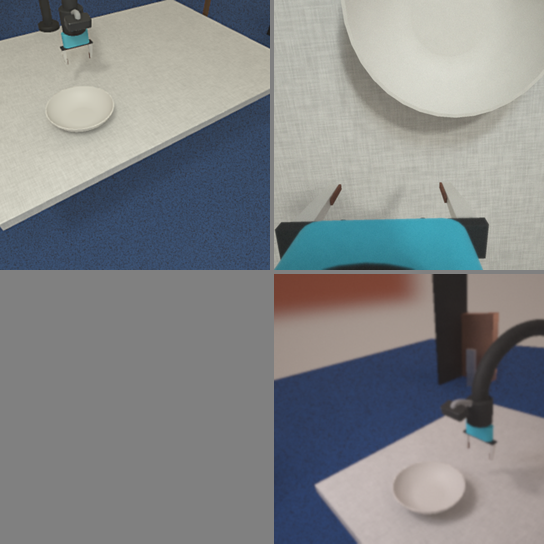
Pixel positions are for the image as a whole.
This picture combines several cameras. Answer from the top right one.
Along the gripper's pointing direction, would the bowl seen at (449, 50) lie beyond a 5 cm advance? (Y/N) Y
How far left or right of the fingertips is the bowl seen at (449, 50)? It's 0.056 m right.
